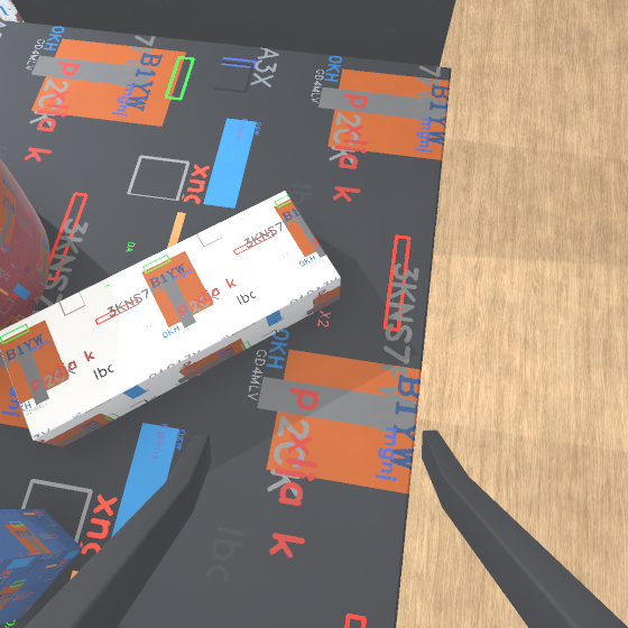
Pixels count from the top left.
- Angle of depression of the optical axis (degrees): 69 deg
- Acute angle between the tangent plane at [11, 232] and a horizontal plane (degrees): 84 deg
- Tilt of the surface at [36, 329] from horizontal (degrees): 0 deg
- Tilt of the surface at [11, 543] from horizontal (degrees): 90 deg
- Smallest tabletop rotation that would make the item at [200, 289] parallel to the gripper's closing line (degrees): 28 deg
